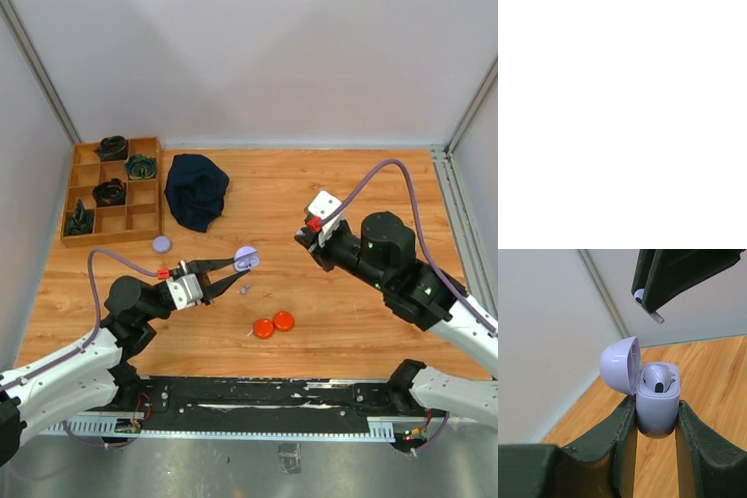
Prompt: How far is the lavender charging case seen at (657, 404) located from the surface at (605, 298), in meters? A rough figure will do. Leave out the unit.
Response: 0.89

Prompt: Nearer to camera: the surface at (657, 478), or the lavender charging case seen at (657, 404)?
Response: lavender charging case seen at (657, 404)

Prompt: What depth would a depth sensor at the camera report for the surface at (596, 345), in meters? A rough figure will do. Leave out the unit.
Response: 0.93

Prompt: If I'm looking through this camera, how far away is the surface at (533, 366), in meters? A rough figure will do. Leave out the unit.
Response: 0.75

